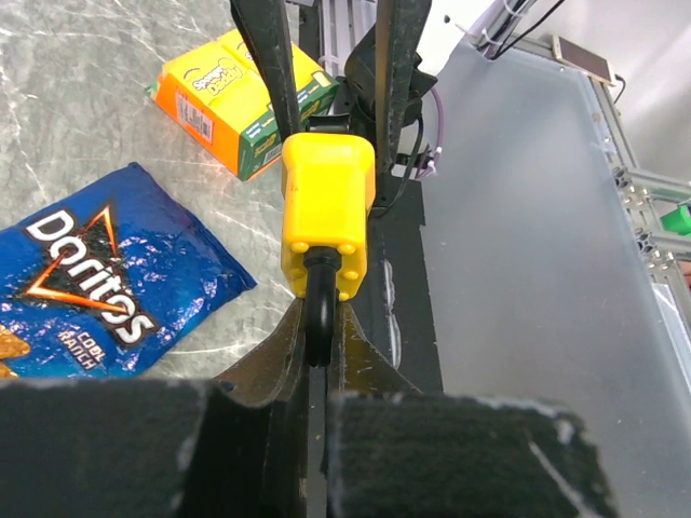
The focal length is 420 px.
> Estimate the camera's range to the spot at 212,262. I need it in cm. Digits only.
38.1
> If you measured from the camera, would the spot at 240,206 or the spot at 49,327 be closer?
spot at 49,327
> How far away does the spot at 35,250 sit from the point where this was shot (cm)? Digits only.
33.5
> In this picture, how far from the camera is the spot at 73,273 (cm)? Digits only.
34.0
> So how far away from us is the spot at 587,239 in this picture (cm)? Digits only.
61.8
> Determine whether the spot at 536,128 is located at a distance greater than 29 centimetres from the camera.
yes
